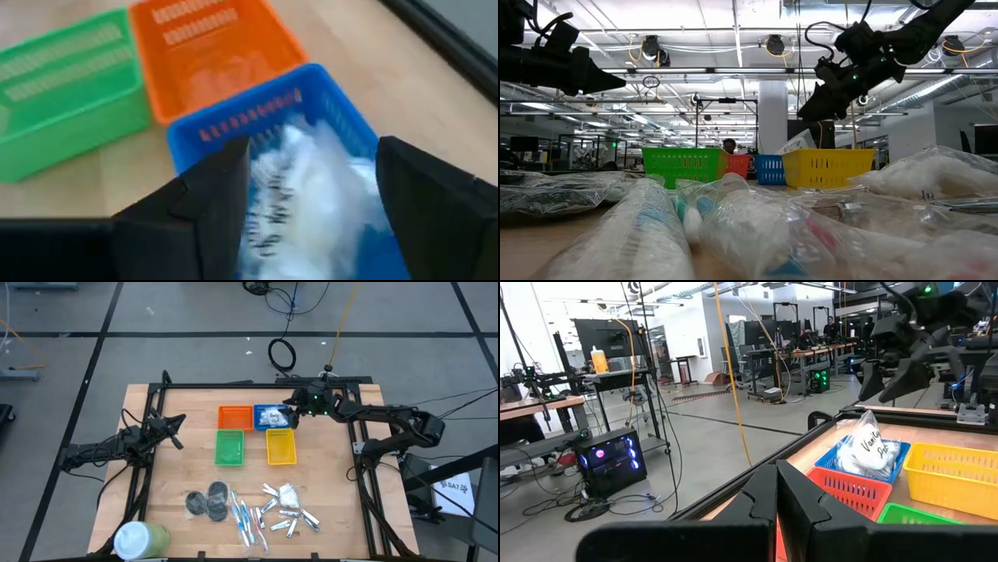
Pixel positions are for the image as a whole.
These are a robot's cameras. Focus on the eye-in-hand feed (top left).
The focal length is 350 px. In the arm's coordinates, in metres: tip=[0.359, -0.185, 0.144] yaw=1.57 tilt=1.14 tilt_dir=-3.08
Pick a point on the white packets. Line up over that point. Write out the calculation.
White packets: pixel (307, 200)
Going straight down, the gripper lands at: (324, 254)
Error right in the picture ≈ -0.006 m
Error up in the picture ≈ 0.025 m
Picture right, in the arm's axes = (cos(yaw), sin(yaw)) = (cos(1.57), sin(1.57)) = (0.001, 1.000)
Picture up, in the arm's axes = (-sin(yaw), cos(yaw)) = (-1.000, 0.001)
Move = error right × picture right + error up × picture up = -0.006 × (0.001, 1.000) + 0.025 × (-1.000, 0.001) = (-0.025, -0.006) m
Target = tip + move = (0.359, -0.185) + (-0.025, -0.006) = (0.334, -0.191) m
Length of the move = √((-0.025)² + (-0.006)²) = 0.026 m
Lined up already (within 0.02 m)? 0.026 ≥ 0.02, so no
